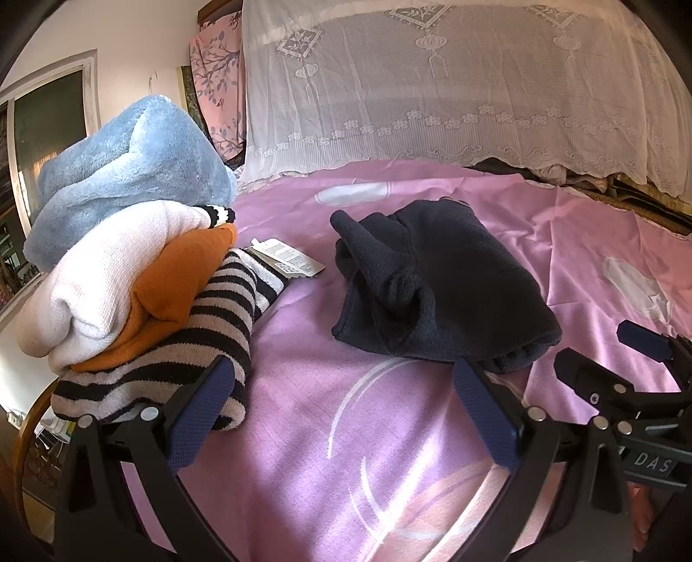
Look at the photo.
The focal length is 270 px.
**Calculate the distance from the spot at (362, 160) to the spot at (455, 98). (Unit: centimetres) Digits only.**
38.1

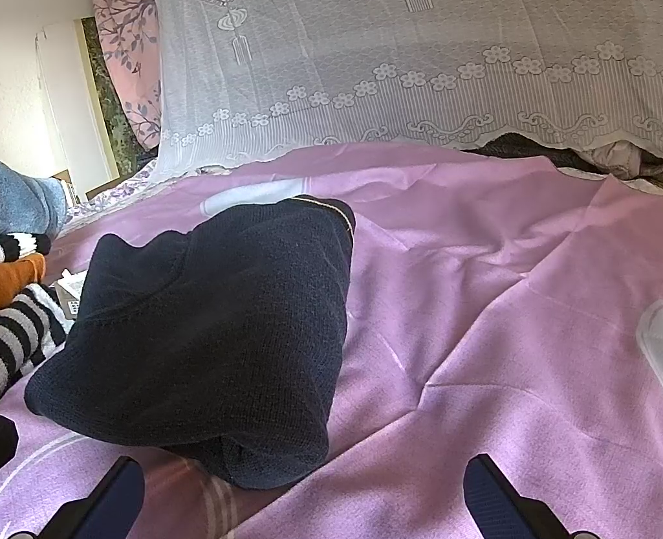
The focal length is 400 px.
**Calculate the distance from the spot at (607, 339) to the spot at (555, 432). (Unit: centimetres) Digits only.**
11.0

